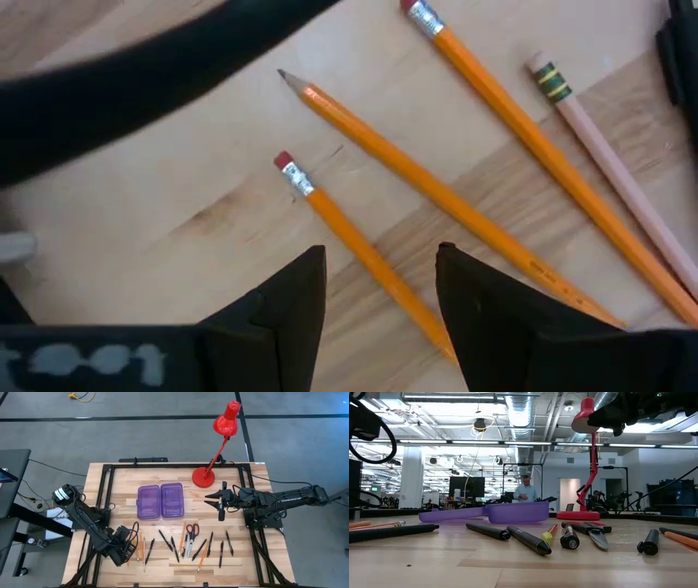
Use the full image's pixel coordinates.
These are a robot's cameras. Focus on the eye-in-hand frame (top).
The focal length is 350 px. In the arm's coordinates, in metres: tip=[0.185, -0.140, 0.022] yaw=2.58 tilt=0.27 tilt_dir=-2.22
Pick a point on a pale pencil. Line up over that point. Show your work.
Pale pencil: pixel (611, 163)
Where the gripper would land: (373, 240)
Error right in the image ≈ 0.096 m
Error up in the image ≈ 0.030 m
Image right, in the arm's axes = (cos(yaw), sin(yaw)) = (cos(2.58), sin(2.58)) = (-0.846, 0.533)
Image up, in the arm's axes = (-sin(yaw), cos(yaw)) = (-0.533, -0.846)
Move = error right · image right + error up · image up = 0.096 · (-0.846, 0.533) + 0.030 · (-0.533, -0.846) = (-0.097, 0.026) m
New position = tip + move = (0.185, -0.140) + (-0.097, 0.026) = (0.088, -0.114) m
Length of the move = √((-0.097)² + 0.026²) = 0.100 m
Lined up before moving (within 0.02 m)? 0.100 ≥ 0.02, so no
